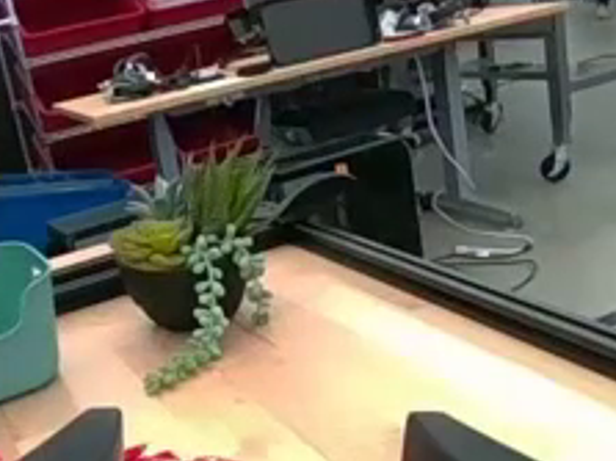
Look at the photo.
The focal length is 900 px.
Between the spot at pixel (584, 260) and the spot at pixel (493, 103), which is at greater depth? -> the spot at pixel (493, 103)
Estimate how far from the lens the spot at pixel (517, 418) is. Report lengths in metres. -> 0.48 metres
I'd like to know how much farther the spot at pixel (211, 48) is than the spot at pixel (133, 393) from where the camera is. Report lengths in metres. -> 2.87 metres
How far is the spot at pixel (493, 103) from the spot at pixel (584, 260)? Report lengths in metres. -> 1.83 metres
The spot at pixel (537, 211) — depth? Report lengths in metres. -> 3.66 metres
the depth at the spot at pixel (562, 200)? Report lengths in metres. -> 3.72 metres
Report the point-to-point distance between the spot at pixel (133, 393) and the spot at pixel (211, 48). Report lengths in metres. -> 2.99 metres
